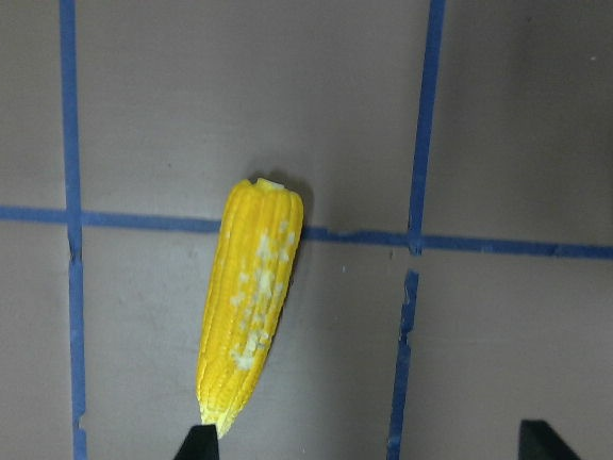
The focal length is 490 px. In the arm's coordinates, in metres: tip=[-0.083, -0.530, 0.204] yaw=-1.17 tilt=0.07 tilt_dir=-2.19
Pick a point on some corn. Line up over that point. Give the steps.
Corn: at (261, 229)
Going straight down, the gripper lands at: (334, 288)
Offset right in the image ≈ -0.045 m
Offset up in the image ≈ 0.050 m
Image right, in the arm's axes = (cos(yaw), sin(yaw)) = (cos(-1.17), sin(-1.17)) = (0.390, -0.921)
Image up, in the arm's axes = (-sin(yaw), cos(yaw)) = (0.921, 0.390)
Move = offset right × image right + offset up × image up = -0.045 × (0.390, -0.921) + 0.050 × (0.921, 0.390) = (0.029, 0.061) m
Target = tip + move = (-0.083, -0.530) + (0.029, 0.061) = (-0.054, -0.469) m
Length of the move = √(0.029² + 0.061²) = 0.068 m
Lined up before the move (within 0.02 m)? 0.068 ≥ 0.02, so no
